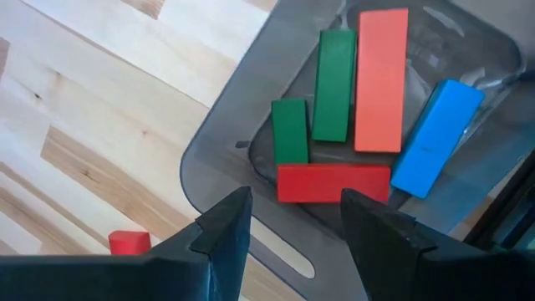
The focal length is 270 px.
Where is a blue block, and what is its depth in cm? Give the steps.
Position in the image: (456, 99)
Opposite edges: (403, 190), (464, 85)
Size in pixels = √((464 − 403)² + (190 − 85)²) = 121 px
Actual size ≈ 7.4 cm
Distance = focal length × actual size ÷ size in pixels = 270 × 7.4 ÷ 121 = 16.5 cm
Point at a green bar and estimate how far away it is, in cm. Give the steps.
Position in the image: (335, 71)
Opposite edges: (330, 141), (338, 30)
Size in pixels = √((338 − 330)² + (141 − 30)²) = 111 px
Actual size ≈ 7.4 cm
Distance = focal length × actual size ÷ size in pixels = 270 × 7.4 ÷ 111 = 18.0 cm
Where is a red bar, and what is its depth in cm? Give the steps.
Position in the image: (311, 183)
Opposite edges: (277, 182), (388, 183)
Size in pixels = √((388 − 277)² + (183 − 182)²) = 111 px
Actual size ≈ 7.4 cm
Distance = focal length × actual size ÷ size in pixels = 270 × 7.4 ÷ 111 = 18.0 cm
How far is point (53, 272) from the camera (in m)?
0.036
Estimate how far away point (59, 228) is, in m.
0.283
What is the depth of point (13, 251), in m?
0.302
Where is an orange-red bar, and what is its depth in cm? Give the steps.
Position in the image: (383, 24)
Opposite edges: (357, 78), (403, 81)
Size in pixels = √((403 − 357)² + (81 − 78)²) = 46 px
Actual size ≈ 2.9 cm
Distance = focal length × actual size ÷ size in pixels = 270 × 2.9 ÷ 46 = 17.0 cm
